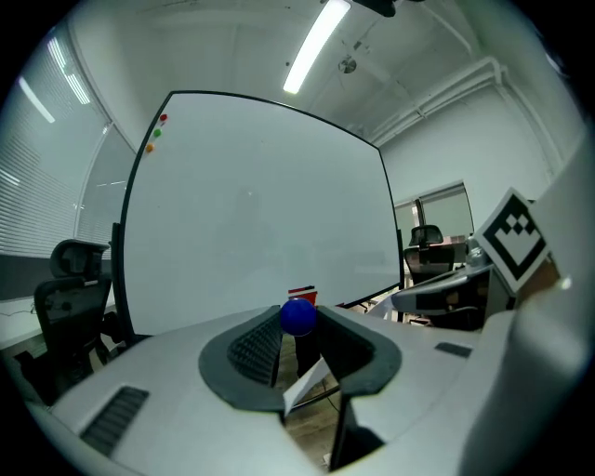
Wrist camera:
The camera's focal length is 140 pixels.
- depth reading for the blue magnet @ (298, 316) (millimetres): 102
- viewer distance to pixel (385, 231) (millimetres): 674
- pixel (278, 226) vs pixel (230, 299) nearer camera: pixel (230, 299)
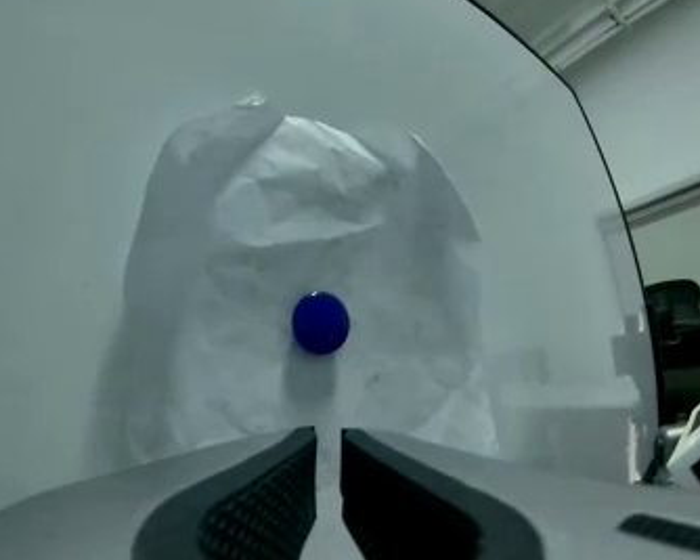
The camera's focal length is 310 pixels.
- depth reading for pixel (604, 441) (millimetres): 310
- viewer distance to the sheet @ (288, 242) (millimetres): 152
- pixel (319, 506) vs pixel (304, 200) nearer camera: pixel (319, 506)
